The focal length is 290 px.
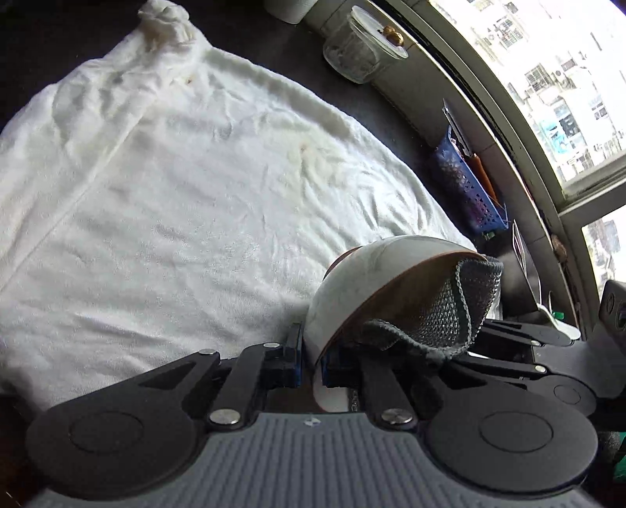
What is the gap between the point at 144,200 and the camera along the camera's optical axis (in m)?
0.139

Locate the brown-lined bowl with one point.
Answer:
(375, 289)

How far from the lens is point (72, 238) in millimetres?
109

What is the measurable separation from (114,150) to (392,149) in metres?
0.302

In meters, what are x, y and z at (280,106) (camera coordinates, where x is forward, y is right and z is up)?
(0.235, -0.027, 0.138)

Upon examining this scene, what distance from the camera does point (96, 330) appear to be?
4.15 inches

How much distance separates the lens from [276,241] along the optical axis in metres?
0.183

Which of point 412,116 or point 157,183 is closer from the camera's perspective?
point 157,183

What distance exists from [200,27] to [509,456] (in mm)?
370

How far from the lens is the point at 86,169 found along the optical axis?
118 mm

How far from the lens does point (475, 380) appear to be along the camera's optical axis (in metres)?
0.072

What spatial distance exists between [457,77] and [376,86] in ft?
0.466

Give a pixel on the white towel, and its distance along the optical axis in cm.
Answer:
(175, 202), 15.1 cm

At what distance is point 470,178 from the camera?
0.337 metres

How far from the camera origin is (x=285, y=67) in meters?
0.273

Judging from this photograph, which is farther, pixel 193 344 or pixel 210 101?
pixel 210 101

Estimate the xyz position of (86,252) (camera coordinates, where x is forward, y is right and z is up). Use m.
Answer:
(0.112, -0.109, 0.004)

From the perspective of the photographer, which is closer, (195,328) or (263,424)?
(263,424)

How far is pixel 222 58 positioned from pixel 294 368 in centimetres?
25.4
